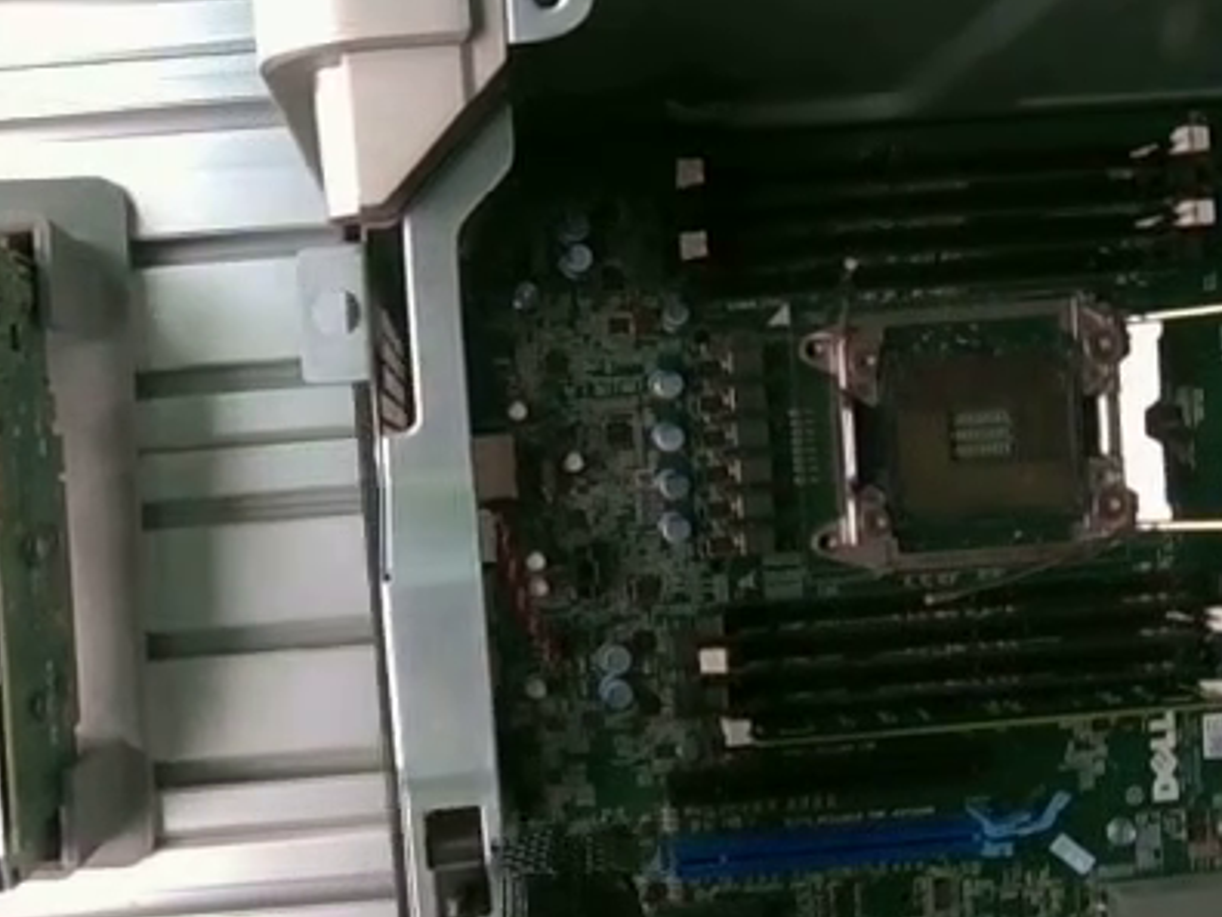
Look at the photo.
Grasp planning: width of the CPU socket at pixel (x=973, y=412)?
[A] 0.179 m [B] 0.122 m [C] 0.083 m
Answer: [C]
